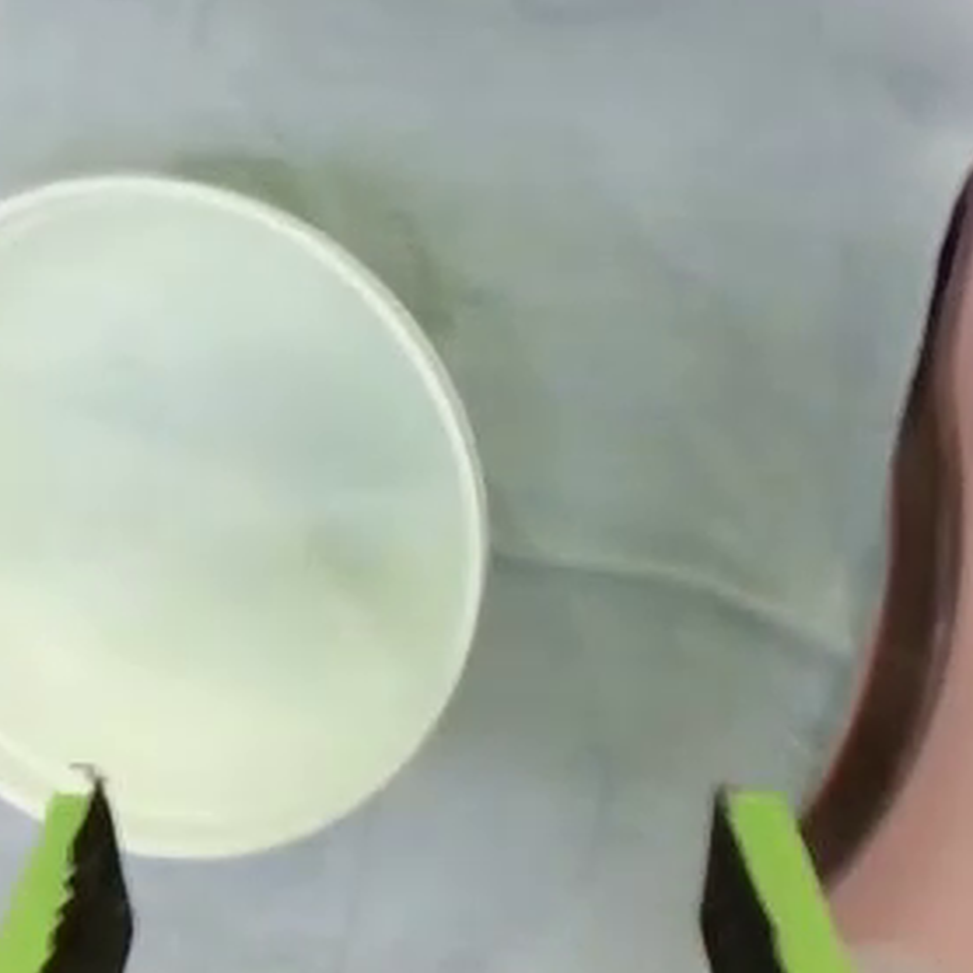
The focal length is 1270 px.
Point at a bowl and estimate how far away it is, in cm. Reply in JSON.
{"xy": [159, 512], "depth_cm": 24.7}
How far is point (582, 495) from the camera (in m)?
0.230
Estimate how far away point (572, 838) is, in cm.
24.4
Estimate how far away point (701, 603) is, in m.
0.228
